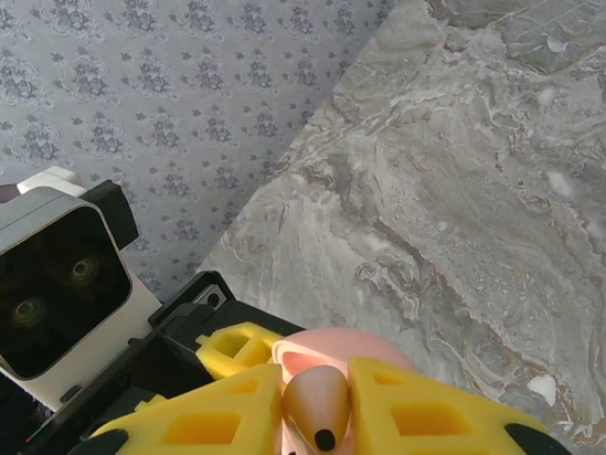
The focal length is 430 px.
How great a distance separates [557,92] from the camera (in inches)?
16.82

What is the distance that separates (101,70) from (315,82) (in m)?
0.352

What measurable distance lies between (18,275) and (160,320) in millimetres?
68

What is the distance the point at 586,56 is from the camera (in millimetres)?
424

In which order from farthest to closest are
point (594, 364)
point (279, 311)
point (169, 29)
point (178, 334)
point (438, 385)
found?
point (169, 29) → point (279, 311) → point (594, 364) → point (178, 334) → point (438, 385)

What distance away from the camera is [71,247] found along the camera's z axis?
127 mm

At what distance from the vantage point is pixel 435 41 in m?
0.601

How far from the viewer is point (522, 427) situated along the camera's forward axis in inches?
2.44

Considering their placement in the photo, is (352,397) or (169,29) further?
(169,29)

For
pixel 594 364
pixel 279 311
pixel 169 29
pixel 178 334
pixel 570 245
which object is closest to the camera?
pixel 178 334

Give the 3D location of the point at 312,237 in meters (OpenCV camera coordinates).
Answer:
(0.013, 0.014, 0.576)

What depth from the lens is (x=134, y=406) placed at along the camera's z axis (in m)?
0.134

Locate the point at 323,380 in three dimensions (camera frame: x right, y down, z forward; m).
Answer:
(0.004, 0.031, 0.087)

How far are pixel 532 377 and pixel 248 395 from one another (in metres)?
0.322

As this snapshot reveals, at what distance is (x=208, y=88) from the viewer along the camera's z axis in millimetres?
688

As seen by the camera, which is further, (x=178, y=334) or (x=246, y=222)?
(x=246, y=222)

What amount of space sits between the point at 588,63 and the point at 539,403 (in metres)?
0.332

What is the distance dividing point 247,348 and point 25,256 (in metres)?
0.070

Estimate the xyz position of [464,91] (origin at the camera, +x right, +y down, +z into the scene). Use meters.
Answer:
(0.197, -0.167, 0.517)

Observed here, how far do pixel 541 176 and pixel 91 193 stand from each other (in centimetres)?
39.0

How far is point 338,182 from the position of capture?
596 mm

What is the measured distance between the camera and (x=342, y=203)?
568 millimetres

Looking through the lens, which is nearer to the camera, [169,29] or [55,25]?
[55,25]
